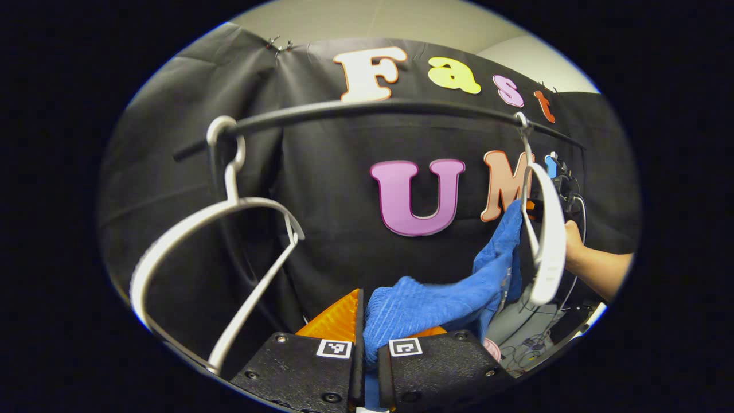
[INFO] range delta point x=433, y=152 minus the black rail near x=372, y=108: 41.9 cm
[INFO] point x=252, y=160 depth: 42.4 cm
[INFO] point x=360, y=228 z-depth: 57.6 cm
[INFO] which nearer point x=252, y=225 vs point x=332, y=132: Point x=252, y=225
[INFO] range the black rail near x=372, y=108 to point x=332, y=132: 45.4 cm
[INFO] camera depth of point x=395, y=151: 54.6 cm
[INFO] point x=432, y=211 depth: 58.5 cm
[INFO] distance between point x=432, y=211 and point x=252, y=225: 55.5 cm
